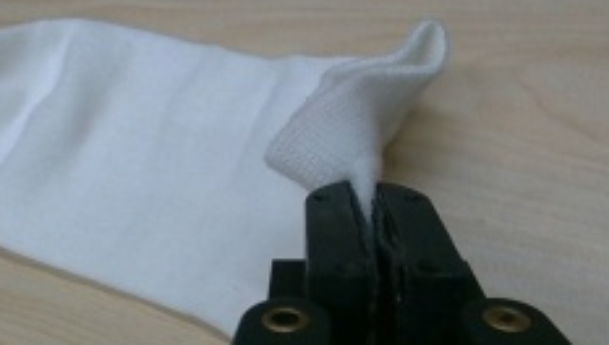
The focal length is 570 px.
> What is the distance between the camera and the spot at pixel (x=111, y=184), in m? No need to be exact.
roughly 0.16 m
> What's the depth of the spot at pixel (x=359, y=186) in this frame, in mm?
roughly 97 mm
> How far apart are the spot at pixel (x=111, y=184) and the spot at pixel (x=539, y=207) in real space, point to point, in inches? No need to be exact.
roughly 5 in
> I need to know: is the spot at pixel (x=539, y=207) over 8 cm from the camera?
yes
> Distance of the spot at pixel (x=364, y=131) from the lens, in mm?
roughly 98 mm
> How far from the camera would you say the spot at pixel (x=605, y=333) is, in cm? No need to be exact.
roughly 12 cm
